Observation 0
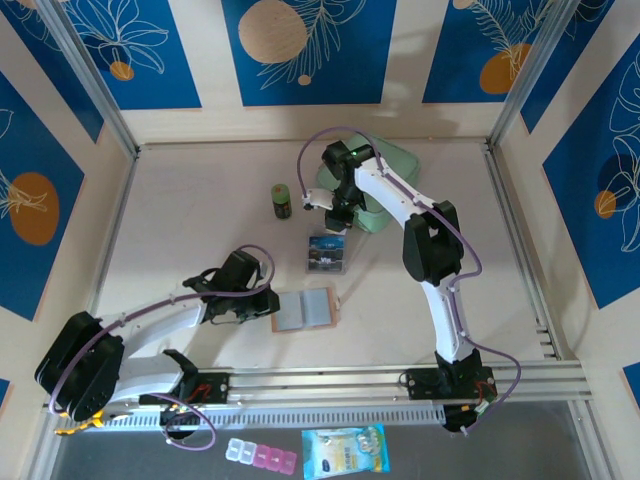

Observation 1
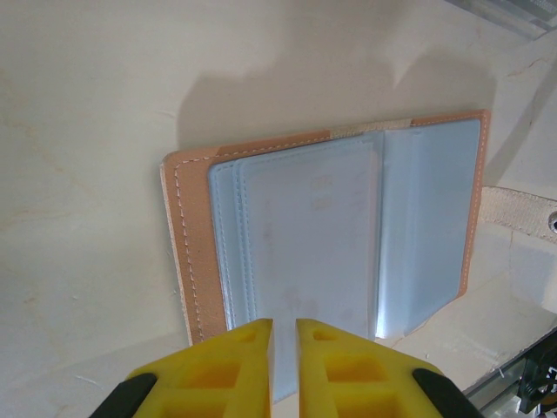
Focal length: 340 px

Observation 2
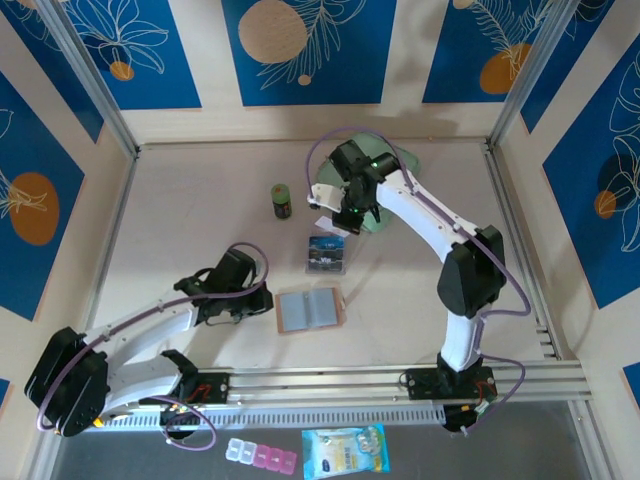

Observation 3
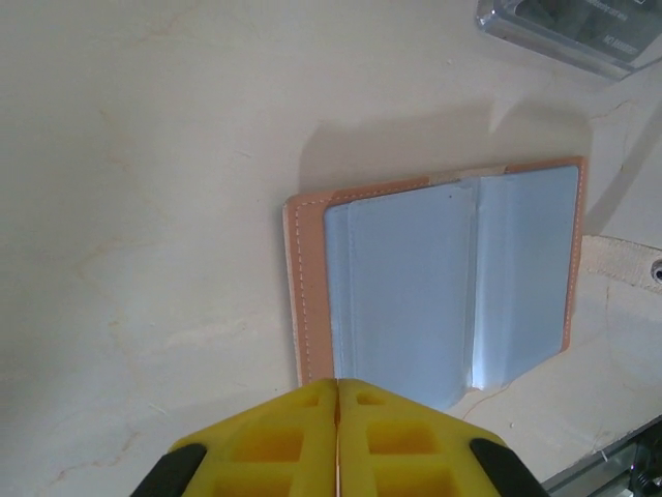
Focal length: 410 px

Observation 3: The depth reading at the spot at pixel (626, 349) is 270 mm.
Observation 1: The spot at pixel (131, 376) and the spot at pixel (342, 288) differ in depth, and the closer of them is the spot at pixel (131, 376).
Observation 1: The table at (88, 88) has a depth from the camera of 81 mm.
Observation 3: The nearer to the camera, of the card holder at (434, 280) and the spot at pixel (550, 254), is the card holder at (434, 280).
